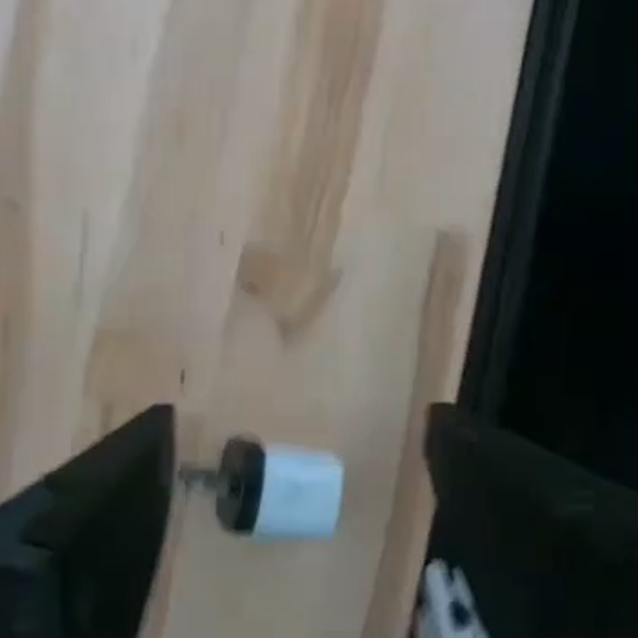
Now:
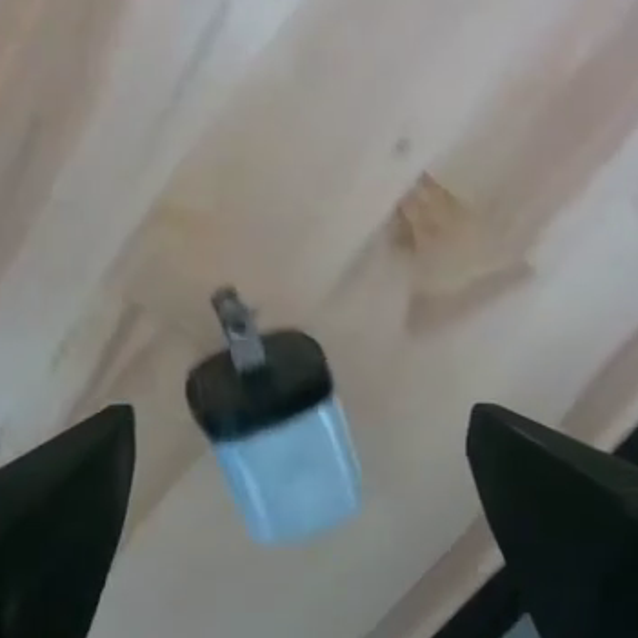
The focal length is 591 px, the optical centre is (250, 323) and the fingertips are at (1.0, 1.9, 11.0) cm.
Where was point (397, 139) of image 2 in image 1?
[218, 235]
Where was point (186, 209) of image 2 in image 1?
[114, 329]
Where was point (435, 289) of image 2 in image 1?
[289, 311]
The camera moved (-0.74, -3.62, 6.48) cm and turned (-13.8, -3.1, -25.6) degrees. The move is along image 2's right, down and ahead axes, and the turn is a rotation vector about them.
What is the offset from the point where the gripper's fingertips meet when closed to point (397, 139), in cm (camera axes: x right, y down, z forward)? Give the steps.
Match in image 1: (218, 235)
Lens distortion: small
Without the rotation = (218, 235) rotated by (13.8, 3.1, 25.6) degrees = (325, 87)
Parallax in x = 325 - 397 = -72 px
Pixels from centre = 325 - 250 = 75 px
Depth = (focal length * move right - pixels from centre * move ahead) / parallax = (591 * (-0.74) - 75 * 6.48) / (-72) = (-437.34 - 486) / (-72) = -923.34 / (-72) = 12.8 cm
Right of the camera = (x - centre x) * depth / focal length = (397 - 250) * 12.8 / 591 = 3.2 cm
Down from the camera = (y - centre y) * depth / focal length = (139 - 323) * 12.8 / 591 = -4.0 cm
Offset = (right, down, depth) - fingertips = (3.2, -4.0, 12.8) - (1.0, 1.9, 11.0) = (2.2, -5.9, 1.8) cm
Would the fingertips close on that exact spot? no
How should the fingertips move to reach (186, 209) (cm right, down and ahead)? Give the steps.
Match in image 1: (114, 329)
Lens distortion: small
Without the rotation = (114, 329) rotated by (13.8, 3.1, 25.6) degrees = (185, 135)
Parallax in y = 135 - 209 = -74 px
Pixels from centre = 135 - 323 = -188 px
Depth = (focal length * move down - pixels from centre * move ahead) / parallax = (591 * (-3.62) - (-188) * 6.48) / (-74) = (-2139.42 - (-1218.24)) / (-74) = -921.18 / (-74) = 12.4 cm
Right of the camera = (x - centre x) * depth / focal length = (186 - 250) * 12.4 / 591 = -1.3 cm
Down from the camera = (y - centre y) * depth / focal length = (209 - 323) * 12.4 / 591 = -2.4 cm
Offset = (right, down, depth) - fingertips = (-1.3, -2.4, 12.4) - (1.0, 1.9, 11.0) = (-2.3, -4.3, 1.4) cm
Would the fingertips close on that exact spot? no
